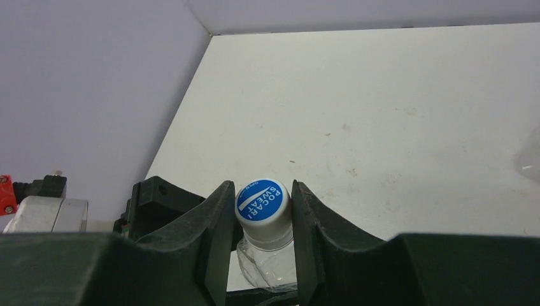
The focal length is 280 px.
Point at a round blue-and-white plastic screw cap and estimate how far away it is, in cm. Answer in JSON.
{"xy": [263, 207], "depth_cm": 13.4}
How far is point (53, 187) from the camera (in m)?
0.13
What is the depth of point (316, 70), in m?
0.65
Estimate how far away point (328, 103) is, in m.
0.60
